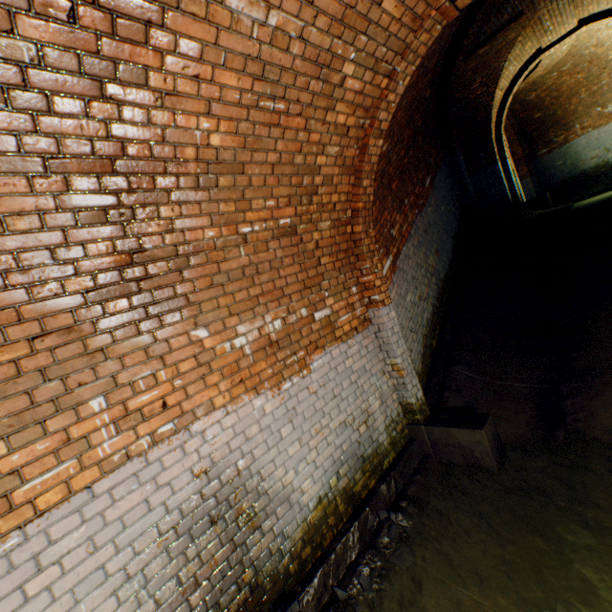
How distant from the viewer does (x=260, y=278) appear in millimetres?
2820

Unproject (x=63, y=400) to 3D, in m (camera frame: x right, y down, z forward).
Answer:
(-1.42, 0.55, 1.79)

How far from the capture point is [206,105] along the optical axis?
6.51 feet

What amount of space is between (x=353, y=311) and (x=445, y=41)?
5.39 meters

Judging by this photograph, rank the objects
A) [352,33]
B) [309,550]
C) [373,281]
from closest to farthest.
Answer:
[352,33], [309,550], [373,281]

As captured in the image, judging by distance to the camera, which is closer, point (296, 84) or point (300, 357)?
point (296, 84)

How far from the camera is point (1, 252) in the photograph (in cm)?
156

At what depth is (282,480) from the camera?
268 cm

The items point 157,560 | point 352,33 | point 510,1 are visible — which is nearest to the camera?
point 157,560

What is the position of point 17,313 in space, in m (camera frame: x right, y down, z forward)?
(-1.56, 0.04, 1.65)

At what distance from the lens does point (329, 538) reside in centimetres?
288

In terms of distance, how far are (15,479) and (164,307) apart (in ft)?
3.94

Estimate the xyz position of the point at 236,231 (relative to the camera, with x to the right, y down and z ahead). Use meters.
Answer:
(-0.58, -0.62, 2.57)

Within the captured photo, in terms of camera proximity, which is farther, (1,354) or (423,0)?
(423,0)

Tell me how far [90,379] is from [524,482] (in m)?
4.24

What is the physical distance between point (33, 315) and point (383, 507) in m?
3.53

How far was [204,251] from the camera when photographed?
7.84ft

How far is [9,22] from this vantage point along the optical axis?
4.12 feet

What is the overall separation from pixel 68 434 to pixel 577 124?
17.8m

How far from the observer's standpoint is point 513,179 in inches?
420

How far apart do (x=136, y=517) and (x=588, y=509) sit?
400cm

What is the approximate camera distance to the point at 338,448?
125 inches

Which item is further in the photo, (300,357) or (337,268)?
(337,268)
